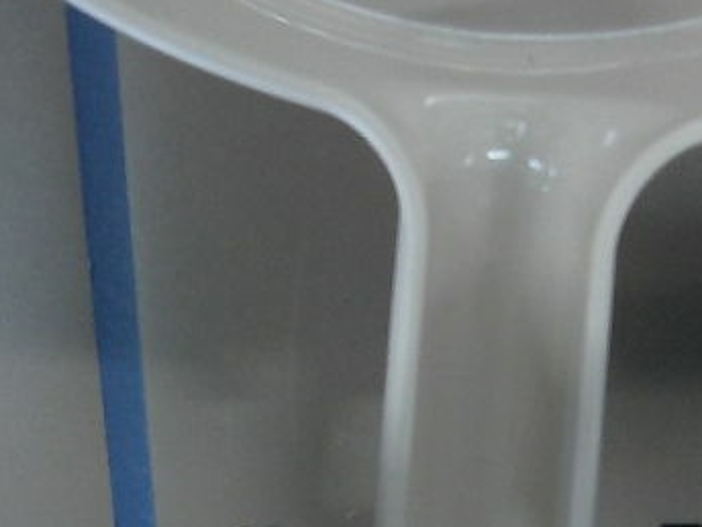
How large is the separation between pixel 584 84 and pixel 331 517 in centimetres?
11.1

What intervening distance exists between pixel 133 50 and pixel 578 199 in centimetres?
9.8

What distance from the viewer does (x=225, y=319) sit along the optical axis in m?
0.204

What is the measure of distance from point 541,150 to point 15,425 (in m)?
0.135

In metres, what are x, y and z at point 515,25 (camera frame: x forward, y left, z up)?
(0.182, -0.031, 0.045)

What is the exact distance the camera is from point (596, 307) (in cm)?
14.1

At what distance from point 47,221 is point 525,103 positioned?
0.106 meters

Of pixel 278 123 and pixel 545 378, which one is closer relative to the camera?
pixel 545 378

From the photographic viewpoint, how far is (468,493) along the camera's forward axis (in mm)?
154

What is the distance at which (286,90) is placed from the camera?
14.6 centimetres

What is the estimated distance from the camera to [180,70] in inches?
7.65

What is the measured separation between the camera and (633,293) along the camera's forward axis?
0.195m

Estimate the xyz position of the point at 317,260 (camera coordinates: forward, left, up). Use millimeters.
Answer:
(200, 7, 1)

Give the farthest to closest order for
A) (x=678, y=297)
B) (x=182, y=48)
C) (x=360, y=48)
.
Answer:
(x=678, y=297), (x=360, y=48), (x=182, y=48)

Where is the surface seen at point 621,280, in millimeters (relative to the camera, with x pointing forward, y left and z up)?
(195, -56, -4)

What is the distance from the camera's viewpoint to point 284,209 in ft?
0.650

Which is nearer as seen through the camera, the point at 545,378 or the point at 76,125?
the point at 545,378

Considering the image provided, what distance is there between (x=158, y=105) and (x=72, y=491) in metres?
0.089

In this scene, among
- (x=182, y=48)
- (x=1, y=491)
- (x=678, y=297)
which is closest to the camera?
(x=182, y=48)

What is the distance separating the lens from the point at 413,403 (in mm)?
148

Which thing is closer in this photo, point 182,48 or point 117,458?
point 182,48

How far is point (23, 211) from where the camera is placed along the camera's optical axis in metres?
0.203
